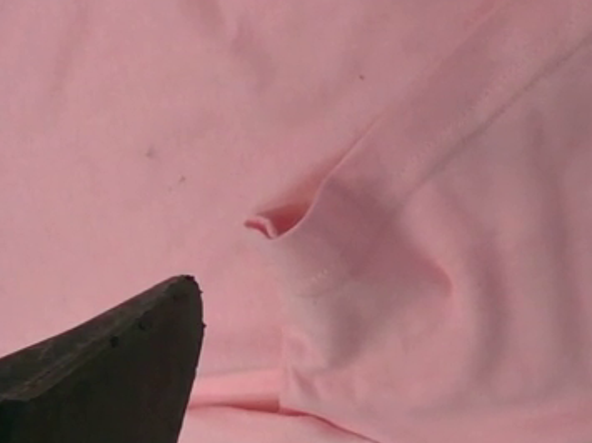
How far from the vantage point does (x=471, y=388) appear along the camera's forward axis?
0.779ft

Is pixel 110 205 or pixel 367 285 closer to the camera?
pixel 367 285

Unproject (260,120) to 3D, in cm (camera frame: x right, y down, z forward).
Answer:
(-1.0, -3.2, 23.3)

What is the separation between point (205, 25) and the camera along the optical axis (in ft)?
0.751

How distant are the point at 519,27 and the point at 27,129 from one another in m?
0.173

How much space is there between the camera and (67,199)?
273 mm

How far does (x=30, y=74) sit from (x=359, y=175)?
120 mm

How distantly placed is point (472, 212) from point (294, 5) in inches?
3.24

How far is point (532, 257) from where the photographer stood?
8.41 inches

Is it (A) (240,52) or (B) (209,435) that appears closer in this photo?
(A) (240,52)

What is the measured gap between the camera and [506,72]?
19.8 cm

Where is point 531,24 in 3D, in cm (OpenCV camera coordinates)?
(6.5, -5.5, 19.1)

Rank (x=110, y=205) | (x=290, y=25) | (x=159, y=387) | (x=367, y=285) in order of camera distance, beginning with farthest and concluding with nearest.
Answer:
(x=110, y=205) > (x=367, y=285) > (x=290, y=25) > (x=159, y=387)

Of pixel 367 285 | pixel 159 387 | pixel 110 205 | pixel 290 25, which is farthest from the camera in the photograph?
pixel 110 205

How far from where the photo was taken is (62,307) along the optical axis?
0.292 m

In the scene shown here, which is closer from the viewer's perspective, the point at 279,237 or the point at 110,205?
the point at 279,237

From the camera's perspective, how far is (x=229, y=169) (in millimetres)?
243

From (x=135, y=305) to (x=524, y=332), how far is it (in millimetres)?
139

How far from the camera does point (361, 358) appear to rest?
0.249 m

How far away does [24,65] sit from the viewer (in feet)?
0.853

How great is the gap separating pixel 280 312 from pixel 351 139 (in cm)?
6.8

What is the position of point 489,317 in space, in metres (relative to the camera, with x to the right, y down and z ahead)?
(0.062, 0.031, 0.226)

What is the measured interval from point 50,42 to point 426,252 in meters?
0.142
